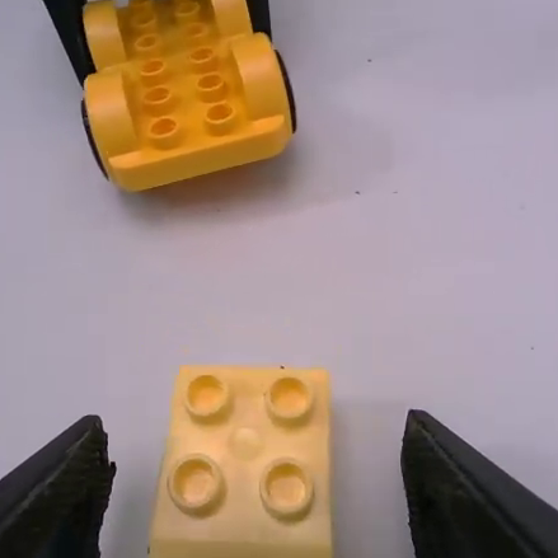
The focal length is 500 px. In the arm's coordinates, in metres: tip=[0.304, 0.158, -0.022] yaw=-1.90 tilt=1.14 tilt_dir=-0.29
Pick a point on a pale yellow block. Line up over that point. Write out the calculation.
Pale yellow block: at (243, 445)
Going straight down, the gripper lands at: (255, 441)
Error right in the picture ≈ -0.003 m
Error up in the picture ≈ -0.002 m
Picture right, in the arm's axes = (cos(yaw), sin(yaw)) = (cos(-1.90), sin(-1.90)) = (-0.323, -0.946)
Picture up, in the arm's axes = (-sin(yaw), cos(yaw)) = (0.946, -0.323)
Move = error right × picture right + error up × picture up = -0.003 × (-0.323, -0.946) + (-0.002) × (0.946, -0.323) = (-0.001, 0.003) m
Goal = tip + move = (0.304, 0.158) + (-0.001, 0.003) = (0.303, 0.161) m
Distance to move = √((-0.001)² + 0.003²) = 0.003 m
Lined up before the move (within 0.02 m)? 0.003 < 0.02, so yes
